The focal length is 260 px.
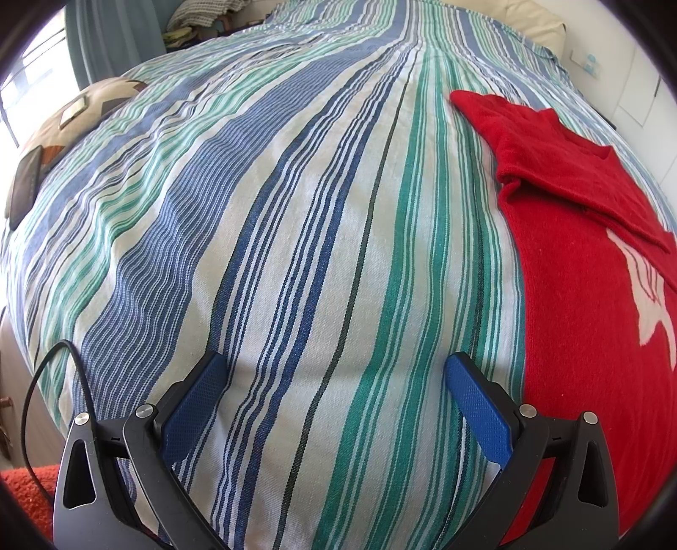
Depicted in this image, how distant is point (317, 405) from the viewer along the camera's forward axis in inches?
3.25

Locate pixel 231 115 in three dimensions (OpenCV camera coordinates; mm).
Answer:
(-89, -142, 179)

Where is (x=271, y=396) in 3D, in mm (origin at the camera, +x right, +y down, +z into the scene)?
(-22, 40, 84)

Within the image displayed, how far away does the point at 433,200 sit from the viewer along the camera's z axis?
12.7 cm

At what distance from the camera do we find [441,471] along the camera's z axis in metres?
0.069

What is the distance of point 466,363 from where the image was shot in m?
0.083

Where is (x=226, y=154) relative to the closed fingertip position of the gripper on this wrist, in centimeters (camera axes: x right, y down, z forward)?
(-7.1, -11.8, 1.6)

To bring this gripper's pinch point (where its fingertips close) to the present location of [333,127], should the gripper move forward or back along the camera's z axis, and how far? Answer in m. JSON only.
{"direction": "forward", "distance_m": 0.029}

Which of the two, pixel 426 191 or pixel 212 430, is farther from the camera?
pixel 426 191

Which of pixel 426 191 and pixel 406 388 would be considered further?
pixel 426 191

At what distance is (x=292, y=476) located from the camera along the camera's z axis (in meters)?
0.071

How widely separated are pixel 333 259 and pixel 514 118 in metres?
0.257

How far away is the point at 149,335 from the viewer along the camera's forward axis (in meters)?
0.090

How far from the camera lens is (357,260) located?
10.8cm

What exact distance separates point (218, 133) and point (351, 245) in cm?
14.5

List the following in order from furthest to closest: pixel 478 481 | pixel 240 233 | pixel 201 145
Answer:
pixel 201 145 → pixel 240 233 → pixel 478 481

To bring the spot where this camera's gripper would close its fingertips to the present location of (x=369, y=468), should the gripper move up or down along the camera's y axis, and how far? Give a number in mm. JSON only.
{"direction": "down", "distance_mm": 28}

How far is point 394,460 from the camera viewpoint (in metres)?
0.073

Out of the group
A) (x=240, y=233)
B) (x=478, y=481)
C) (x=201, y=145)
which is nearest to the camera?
(x=478, y=481)

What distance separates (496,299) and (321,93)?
0.219 m

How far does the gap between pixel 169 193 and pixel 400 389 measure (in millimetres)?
162

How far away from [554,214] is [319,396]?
17.6 cm

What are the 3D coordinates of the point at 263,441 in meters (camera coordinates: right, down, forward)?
(-0.025, 0.055, 0.076)

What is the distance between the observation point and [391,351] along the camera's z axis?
0.091 meters

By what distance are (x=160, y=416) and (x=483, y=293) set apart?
0.129 metres

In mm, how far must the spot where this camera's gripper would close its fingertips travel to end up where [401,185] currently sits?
93
